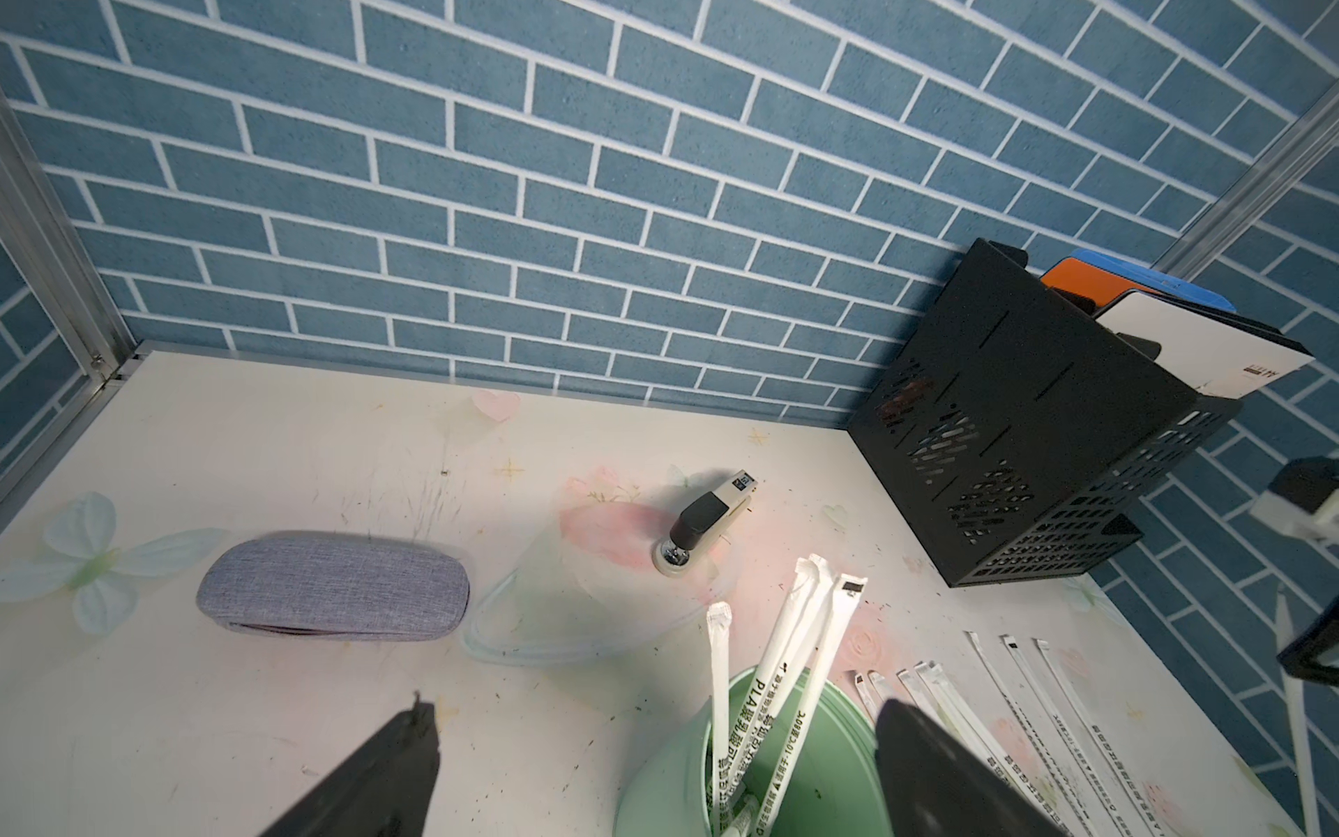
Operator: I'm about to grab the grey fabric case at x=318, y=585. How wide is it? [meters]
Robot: roughly 0.07 m
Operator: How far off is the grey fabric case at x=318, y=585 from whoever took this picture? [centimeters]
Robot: Depth: 31 cm.
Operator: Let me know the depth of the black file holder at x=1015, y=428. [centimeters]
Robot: 49 cm or so.
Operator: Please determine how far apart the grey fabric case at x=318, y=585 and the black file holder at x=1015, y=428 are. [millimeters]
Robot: The distance is about 632 mm.
